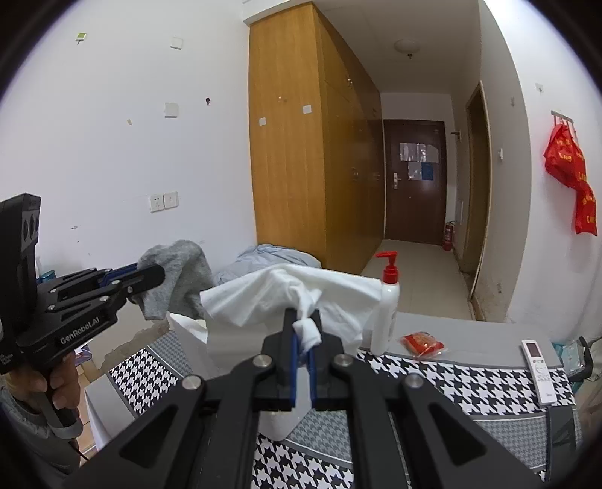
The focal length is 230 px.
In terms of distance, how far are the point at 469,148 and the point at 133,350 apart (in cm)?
350.3

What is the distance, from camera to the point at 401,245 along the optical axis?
344.4 centimetres

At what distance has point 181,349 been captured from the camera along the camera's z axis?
0.429 m

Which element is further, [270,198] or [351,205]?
[351,205]

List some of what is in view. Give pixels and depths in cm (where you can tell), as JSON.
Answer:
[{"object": "white cloth", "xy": [286, 290], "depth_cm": 12.7}, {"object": "red packet", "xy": [423, 342], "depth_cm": 38.3}, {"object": "foam box", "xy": [184, 331], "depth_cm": 25.3}, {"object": "white remote", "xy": [538, 365]}, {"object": "grey cloth", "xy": [176, 274], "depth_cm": 18.7}]

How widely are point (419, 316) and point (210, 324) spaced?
52.0 centimetres

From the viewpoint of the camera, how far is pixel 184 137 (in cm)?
108.4

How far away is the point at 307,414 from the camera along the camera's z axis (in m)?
0.289

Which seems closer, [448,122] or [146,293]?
[146,293]

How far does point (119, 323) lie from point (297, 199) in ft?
4.418

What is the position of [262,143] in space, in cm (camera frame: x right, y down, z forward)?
(-28.4, -81.6, 152.2)

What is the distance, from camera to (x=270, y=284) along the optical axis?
0.131m

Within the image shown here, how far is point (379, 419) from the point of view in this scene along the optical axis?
0.049 m

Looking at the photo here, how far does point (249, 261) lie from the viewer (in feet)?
5.162

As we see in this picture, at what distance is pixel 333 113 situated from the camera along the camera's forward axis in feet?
4.672

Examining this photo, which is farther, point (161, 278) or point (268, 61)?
point (268, 61)

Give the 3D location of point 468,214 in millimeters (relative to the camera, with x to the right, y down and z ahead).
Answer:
(1989, -491, 2196)

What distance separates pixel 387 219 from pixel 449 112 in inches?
85.99
